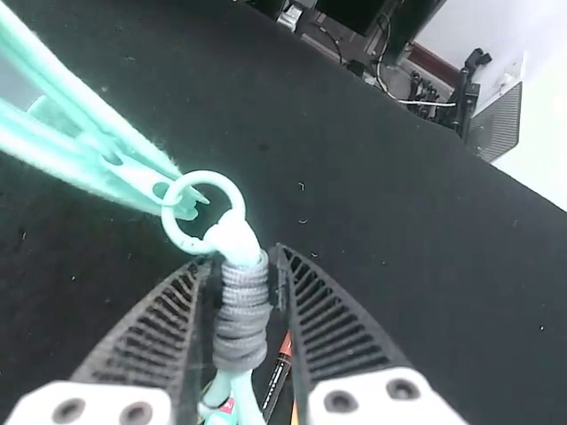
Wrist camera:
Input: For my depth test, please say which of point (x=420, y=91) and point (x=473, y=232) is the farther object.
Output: Probably point (x=420, y=91).
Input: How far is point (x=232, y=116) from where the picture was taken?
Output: Somewhere near 0.37 m.
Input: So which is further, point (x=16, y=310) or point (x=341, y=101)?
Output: I'd go with point (x=341, y=101).
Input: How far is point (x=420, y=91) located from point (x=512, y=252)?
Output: They're about 1.44 m apart.
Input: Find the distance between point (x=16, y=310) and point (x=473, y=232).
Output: approx 0.39 m
